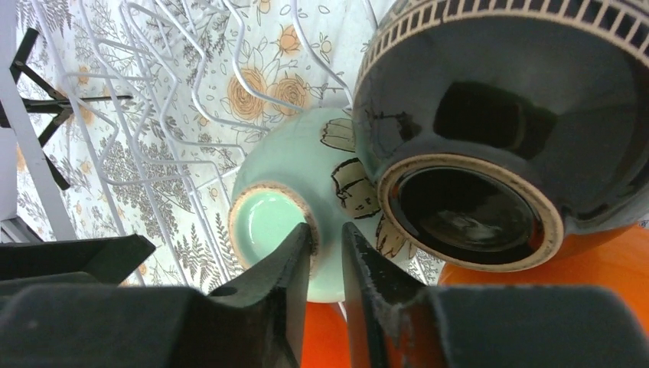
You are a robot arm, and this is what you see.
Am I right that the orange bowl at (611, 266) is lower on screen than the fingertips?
yes
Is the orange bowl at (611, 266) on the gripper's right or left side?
right
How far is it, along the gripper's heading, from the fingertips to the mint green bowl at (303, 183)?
1.6 centimeters
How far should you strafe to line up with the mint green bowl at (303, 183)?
left by 1.0 centimeters
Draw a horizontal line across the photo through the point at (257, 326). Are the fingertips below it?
no
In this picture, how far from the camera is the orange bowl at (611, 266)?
12.0 centimeters
